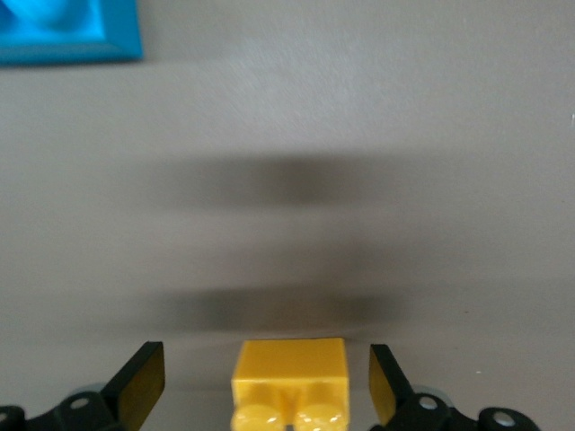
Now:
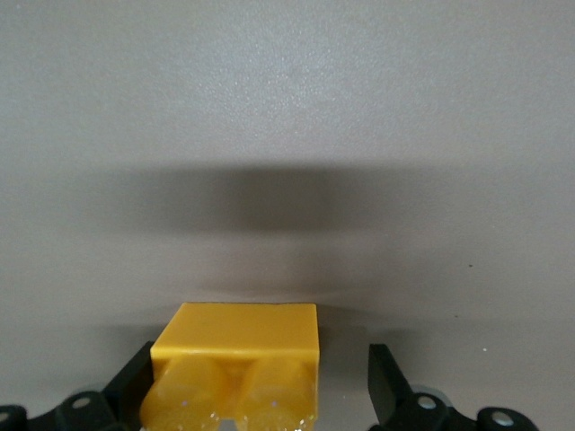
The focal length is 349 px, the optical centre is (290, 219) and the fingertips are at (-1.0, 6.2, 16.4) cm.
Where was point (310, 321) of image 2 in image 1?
[338, 353]
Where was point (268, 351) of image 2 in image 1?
[311, 379]
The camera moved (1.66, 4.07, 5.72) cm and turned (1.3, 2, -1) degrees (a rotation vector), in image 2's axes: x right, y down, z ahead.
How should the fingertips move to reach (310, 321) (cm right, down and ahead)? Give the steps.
Same point in image 1: (338, 353)
Lens distortion: small
With the camera's turn undone = (338, 353) rotated by (-1.3, -2, 1) degrees = (324, 362)
Shift in y = 362 - 321 = 41 px
Pixels from centre = 362 - 219 = 143 px
Depth = (focal length * move down - pixels from centre * move ahead) / shift = (349 * 4.07 - 143 * 5.72) / 41 = (1420.43 - 817.96) / 41 = 602.47 / 41 = 14.7 cm
Right of the camera = (x - centre x) * depth / focal length = (310 - 290) * 14.7 / 349 = 0.8 cm
Down from the camera = (y - centre y) * depth / focal length = (321 - 219) * 14.7 / 349 = 4.3 cm
Offset = (right, down, depth) - fingertips = (0.8, 4.3, 14.7) - (-1.0, 6.2, 16.4) = (1.8, -1.9, -1.7) cm
If I closed now, would that point be between the fingertips? no
